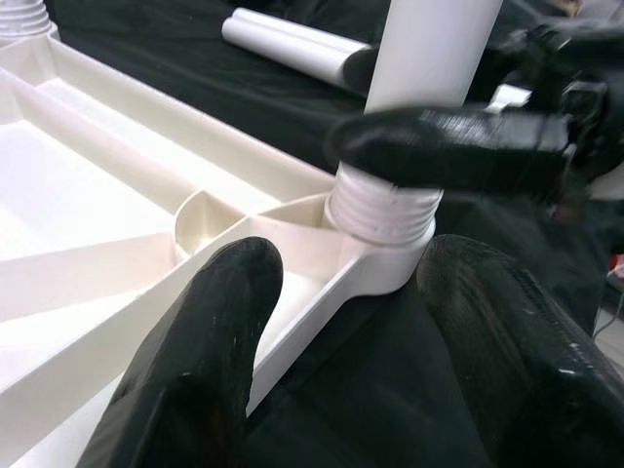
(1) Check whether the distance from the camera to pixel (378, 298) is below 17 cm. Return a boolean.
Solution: False
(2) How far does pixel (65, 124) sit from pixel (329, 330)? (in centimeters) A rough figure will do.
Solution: It's about 23 cm.
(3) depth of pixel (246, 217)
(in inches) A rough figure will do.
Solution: I'd estimate 8 in.
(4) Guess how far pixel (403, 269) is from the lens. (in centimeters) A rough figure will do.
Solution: It's roughly 21 cm from the lens.
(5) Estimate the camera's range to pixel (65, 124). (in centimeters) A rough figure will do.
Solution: 27 cm or so.
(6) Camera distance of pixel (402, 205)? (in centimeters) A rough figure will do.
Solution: The camera is 18 cm from pixel (402, 205).
